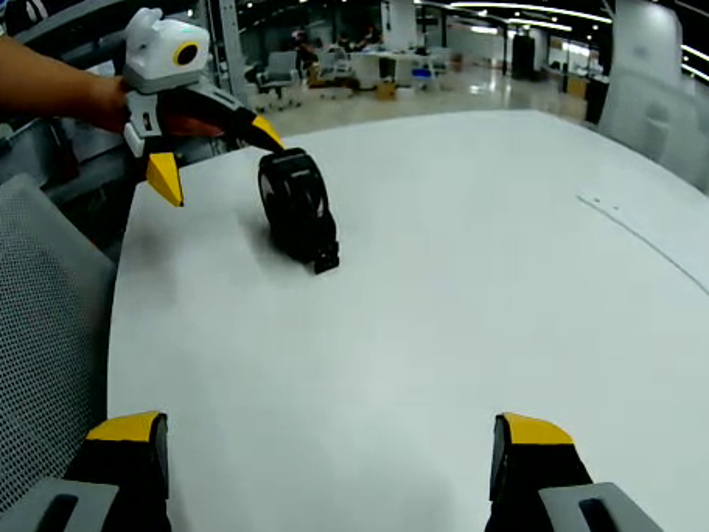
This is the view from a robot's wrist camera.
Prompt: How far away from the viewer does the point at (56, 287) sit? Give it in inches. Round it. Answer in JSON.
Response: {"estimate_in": 8}

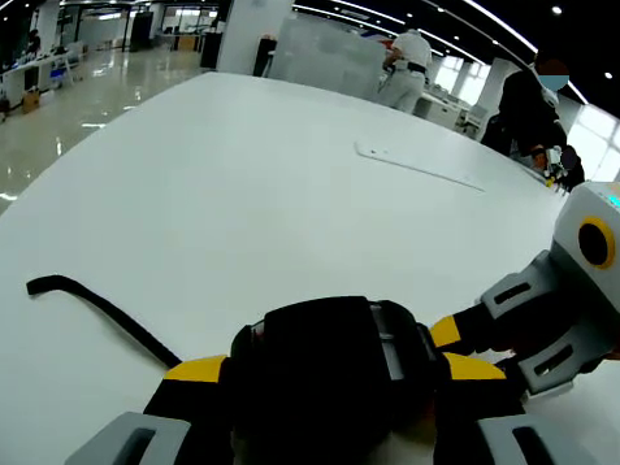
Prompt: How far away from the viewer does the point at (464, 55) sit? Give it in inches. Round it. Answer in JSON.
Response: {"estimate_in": 186}

